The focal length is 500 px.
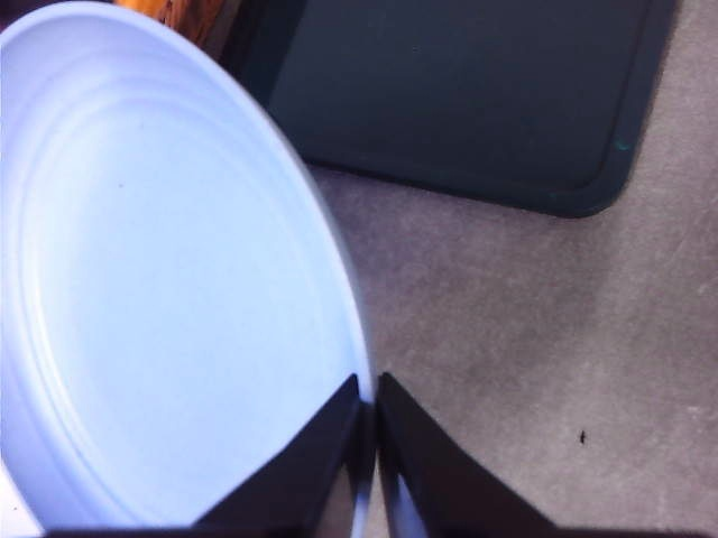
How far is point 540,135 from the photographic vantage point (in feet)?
0.888

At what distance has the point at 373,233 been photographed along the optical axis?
292 mm

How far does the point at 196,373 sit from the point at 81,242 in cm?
6.4

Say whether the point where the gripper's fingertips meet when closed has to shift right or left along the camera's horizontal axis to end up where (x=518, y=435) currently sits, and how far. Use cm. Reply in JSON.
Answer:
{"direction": "right", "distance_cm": 7.2}

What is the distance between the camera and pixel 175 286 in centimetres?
15.9

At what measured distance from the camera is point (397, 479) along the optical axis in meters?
0.087

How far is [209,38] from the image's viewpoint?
0.360 metres

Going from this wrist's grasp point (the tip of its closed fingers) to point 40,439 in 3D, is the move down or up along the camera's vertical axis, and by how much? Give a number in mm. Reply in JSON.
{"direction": "down", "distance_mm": 35}

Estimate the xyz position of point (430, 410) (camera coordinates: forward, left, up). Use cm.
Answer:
(26.0, -3.2, -7.4)

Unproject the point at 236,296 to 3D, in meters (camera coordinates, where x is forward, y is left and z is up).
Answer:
(0.147, 0.038, -0.008)

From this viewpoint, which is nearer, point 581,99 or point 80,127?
point 80,127

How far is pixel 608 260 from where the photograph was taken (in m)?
0.249

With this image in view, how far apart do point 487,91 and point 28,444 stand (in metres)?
0.273

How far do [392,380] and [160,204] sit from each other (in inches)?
3.62

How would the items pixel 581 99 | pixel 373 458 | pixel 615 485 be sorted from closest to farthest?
1. pixel 373 458
2. pixel 615 485
3. pixel 581 99

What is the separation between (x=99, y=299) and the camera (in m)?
0.179

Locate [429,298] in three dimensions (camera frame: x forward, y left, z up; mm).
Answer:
(273, -33, -17)

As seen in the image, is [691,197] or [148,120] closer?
[148,120]

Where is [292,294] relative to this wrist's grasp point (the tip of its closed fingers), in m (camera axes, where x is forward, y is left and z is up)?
(0.013, 0.021, 0.022)

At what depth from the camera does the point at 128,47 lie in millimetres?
134

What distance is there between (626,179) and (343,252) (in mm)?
203

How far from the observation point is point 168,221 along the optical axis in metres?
0.155

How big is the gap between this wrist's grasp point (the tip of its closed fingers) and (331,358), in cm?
1.4

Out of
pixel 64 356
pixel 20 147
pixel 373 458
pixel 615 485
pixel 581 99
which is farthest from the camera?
pixel 581 99

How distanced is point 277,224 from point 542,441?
0.582 feet

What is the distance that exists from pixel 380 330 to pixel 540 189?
0.112m

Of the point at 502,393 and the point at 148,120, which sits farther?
the point at 502,393
